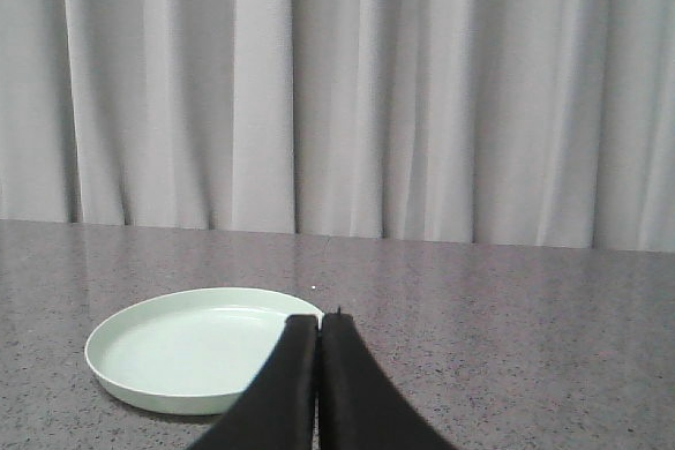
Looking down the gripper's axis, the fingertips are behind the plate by 27.2 centimeters.
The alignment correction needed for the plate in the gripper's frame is 10.8 centimeters to the left and 19.1 centimeters down.
